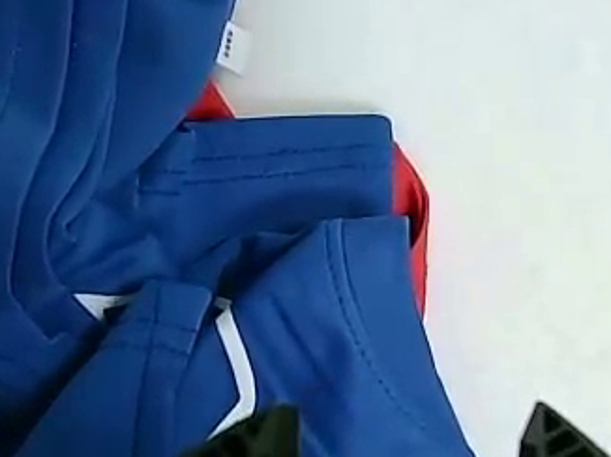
pixel (555, 94) camera depth:
0.242 m
3D dist pixel (263, 452) to pixel (342, 456):
0.103 m
the crumpled blue shirt near (113, 199) depth:
0.217 m
pixel (263, 452) depth from viewpoint:
0.116 m
pixel (523, 25) depth from viewpoint:
0.244 m
pixel (92, 98) z-depth:
0.216 m
depth at pixel (542, 246):
0.240 m
